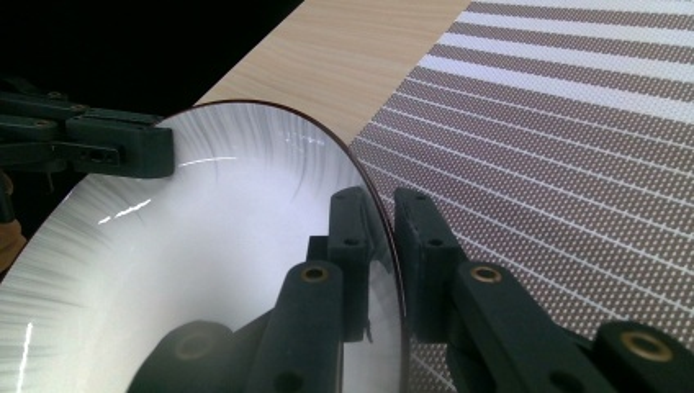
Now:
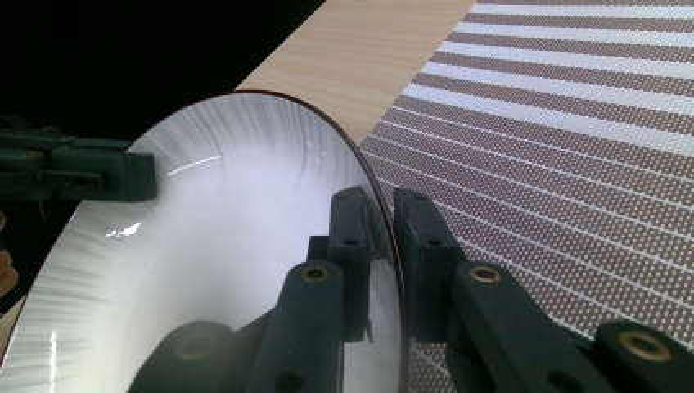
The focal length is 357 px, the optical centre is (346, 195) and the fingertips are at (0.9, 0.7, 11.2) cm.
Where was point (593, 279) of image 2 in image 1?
[589, 276]
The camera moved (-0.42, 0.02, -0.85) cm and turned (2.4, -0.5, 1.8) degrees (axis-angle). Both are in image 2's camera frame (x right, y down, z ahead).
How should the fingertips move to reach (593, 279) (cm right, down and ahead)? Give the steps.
In image 1: (589, 276)
Lens distortion: small
Corrected for the turn = (589, 276) rotated by (-2.4, 0.5, -1.8) degrees = (599, 285)
Parallax in x = 599 − 593 = 6 px, too small to triangulate
Depth ≈ 13.3 cm
Right of the camera = (x − centre x) × depth ÷ focal length = (593 − 346) × 13.3 ÷ 357 = 9.2 cm
Down from the camera = (y − centre y) × depth ÷ focal length = (279 − 195) × 13.3 ÷ 357 = 3.1 cm
From the fingertips = (right, down, depth) − fingertips = (9.2, 3.1, 13.3) − (0.9, 0.7, 11.2) = (8.3, 2.4, 2.1) cm
Would closing now pinch that exact spot? no
